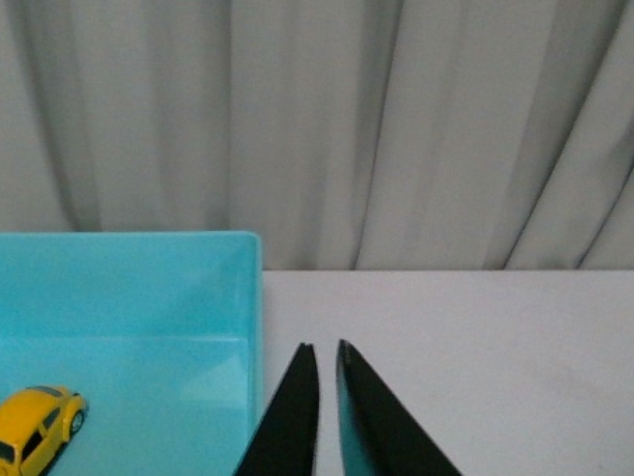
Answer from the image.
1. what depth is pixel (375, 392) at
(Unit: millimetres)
85
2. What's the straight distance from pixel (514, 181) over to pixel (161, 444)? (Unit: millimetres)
388
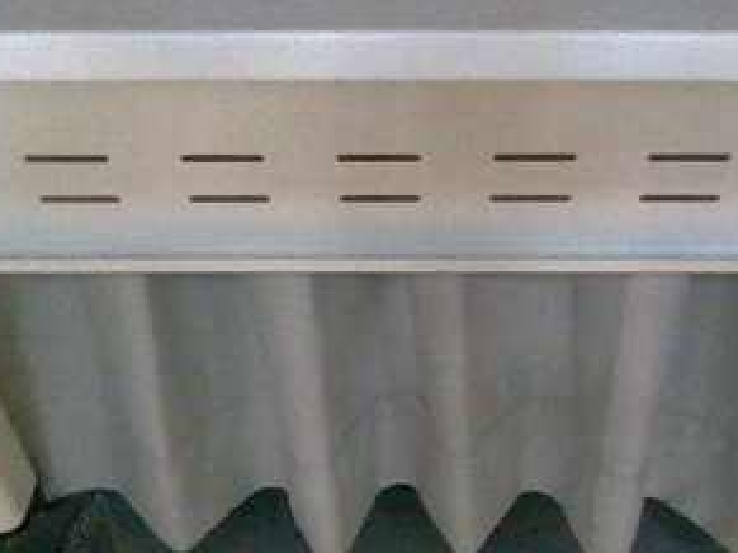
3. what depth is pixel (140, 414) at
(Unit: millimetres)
725
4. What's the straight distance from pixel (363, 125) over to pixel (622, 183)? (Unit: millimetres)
151
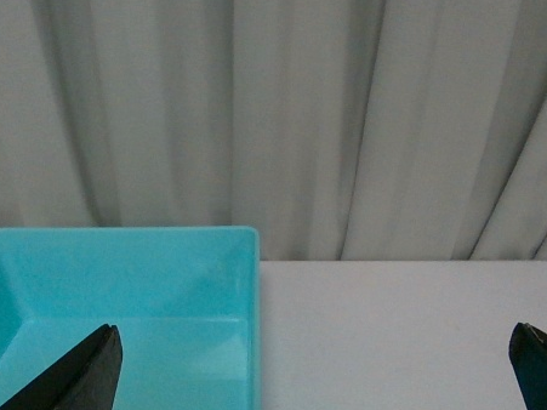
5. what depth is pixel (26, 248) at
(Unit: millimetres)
430
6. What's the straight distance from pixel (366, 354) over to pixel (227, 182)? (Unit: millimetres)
222
